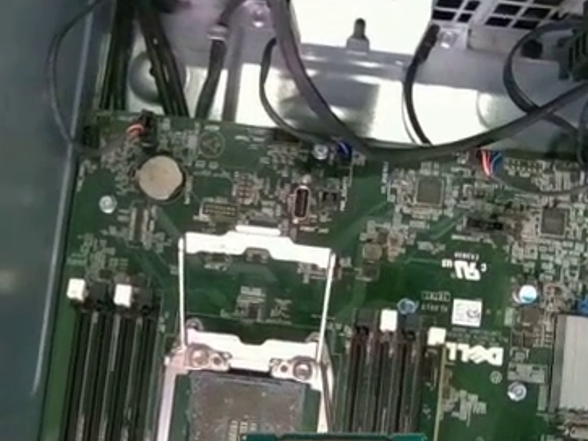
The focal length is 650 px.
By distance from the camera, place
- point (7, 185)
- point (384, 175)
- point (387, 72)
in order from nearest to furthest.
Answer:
point (7, 185), point (384, 175), point (387, 72)

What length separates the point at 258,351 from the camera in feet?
0.919

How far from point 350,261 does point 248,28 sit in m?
0.126

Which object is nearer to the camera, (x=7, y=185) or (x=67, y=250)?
(x=7, y=185)

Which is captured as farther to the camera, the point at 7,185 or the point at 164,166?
the point at 164,166

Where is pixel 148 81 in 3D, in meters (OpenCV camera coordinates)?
(-0.072, -0.068, 0.319)

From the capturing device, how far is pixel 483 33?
1.045 feet

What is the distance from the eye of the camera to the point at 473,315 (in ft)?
0.951

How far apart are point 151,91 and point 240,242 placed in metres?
0.111

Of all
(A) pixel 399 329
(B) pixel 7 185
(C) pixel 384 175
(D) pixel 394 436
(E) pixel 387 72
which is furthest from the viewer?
(E) pixel 387 72

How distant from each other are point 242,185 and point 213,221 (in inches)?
0.83

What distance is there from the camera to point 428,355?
0.279m

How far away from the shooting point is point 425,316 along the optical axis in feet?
0.947

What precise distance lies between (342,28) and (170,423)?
0.182 metres

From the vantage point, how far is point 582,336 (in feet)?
0.919

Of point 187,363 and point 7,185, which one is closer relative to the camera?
point 7,185

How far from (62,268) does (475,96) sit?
21.2cm

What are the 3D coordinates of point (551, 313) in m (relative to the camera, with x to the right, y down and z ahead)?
(0.117, 0.042, 0.290)

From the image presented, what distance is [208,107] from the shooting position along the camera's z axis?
316 mm

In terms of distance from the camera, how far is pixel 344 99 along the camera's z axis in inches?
12.50

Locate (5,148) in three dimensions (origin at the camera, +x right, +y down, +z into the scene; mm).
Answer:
(-104, -26, 231)

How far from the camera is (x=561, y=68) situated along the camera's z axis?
256 millimetres

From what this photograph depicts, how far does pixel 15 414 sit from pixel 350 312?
149mm
